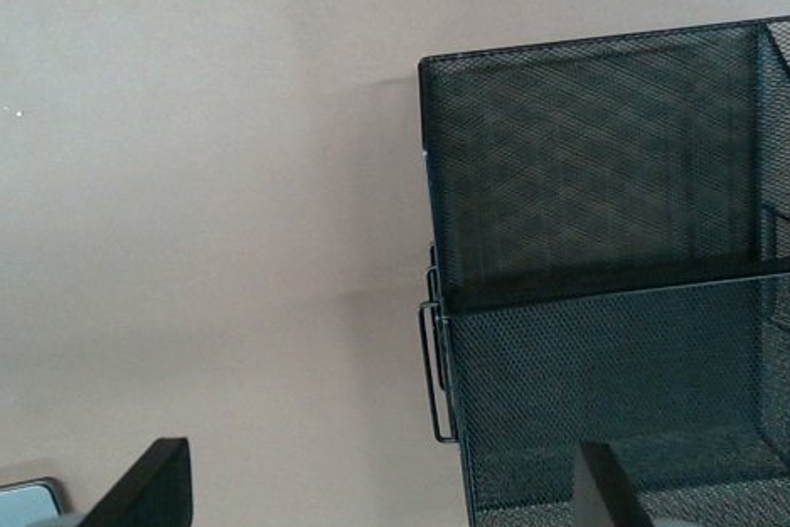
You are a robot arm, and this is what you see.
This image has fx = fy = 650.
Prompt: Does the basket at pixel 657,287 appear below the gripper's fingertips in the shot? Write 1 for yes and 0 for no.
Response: 0

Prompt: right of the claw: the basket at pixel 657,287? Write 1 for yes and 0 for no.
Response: 1

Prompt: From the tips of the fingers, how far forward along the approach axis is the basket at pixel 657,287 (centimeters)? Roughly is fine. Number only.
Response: 18

